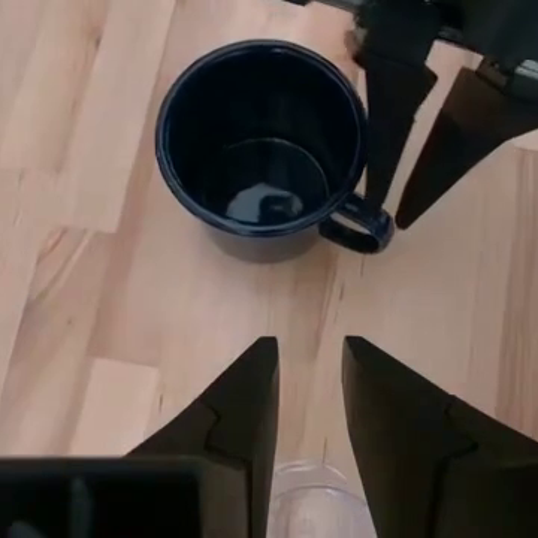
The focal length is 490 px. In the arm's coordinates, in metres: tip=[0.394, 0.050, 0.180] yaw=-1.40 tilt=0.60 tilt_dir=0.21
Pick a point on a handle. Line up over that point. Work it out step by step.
Handle: pixel (366, 241)
Where the gripper would land: (298, 377)
Offset right in the picture ~ 0.032 m
Offset up in the picture ~ 0.063 m
Picture right, in the arm's axes = (cos(yaw), sin(yaw)) = (cos(-1.40), sin(-1.40)) = (0.170, -0.985)
Picture up, in the arm's axes = (-sin(yaw), cos(yaw)) = (0.985, 0.170)
Move = offset right * picture right + offset up * picture up = 0.032 * (0.170, -0.985) + 0.063 * (0.985, 0.170) = (0.067, -0.021) m
New position = tip + move = (0.394, 0.050) + (0.067, -0.021) = (0.461, 0.029) m
Length of the move = sqrt(0.067**2 + (-0.021)**2) = 0.070 m
Lined up to begin with (within 0.02 m)? 0.070 >= 0.02, so no
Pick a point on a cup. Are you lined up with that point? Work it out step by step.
Cup: pixel (263, 118)
Where the gripper would land: (298, 377)
Offset right in the picture ~ -0.019 m
Offset up in the picture ~ 0.128 m
Picture right, in the arm's axes = (cos(yaw), sin(yaw)) = (cos(-1.40), sin(-1.40)) = (0.170, -0.985)
Picture up, in the arm's axes = (-sin(yaw), cos(yaw)) = (0.985, 0.170)
Move = offset right * picture right + offset up * picture up = -0.019 * (0.170, -0.985) + 0.128 * (0.985, 0.170) = (0.123, 0.040) m
New position = tip + move = (0.394, 0.050) + (0.123, 0.040) = (0.517, 0.090) m
Length of the move = sqrt(0.123**2 + 0.040**2) = 0.129 m
Lined up (within 0.02 m)? 0.129 >= 0.02, so no
